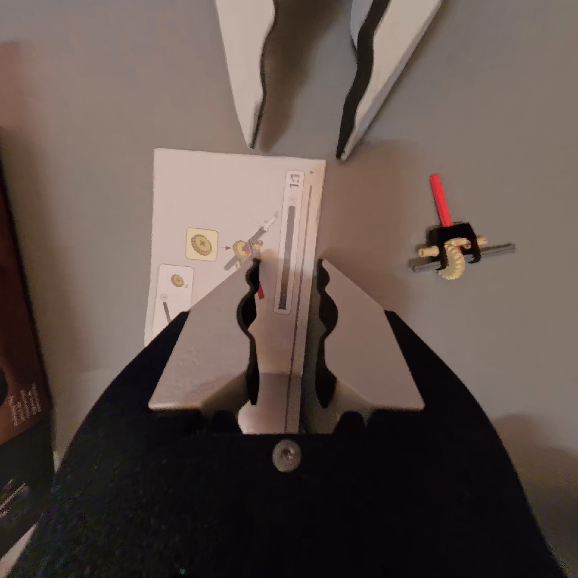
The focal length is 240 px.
the spot at pixel column 377, row 473 z distance from camera - 4.7 centimeters
the instruction booklet at pixel column 219, row 194 camera range - 15.0 centimeters
the spot at pixel column 568, row 420 camera depth - 15.7 centimeters
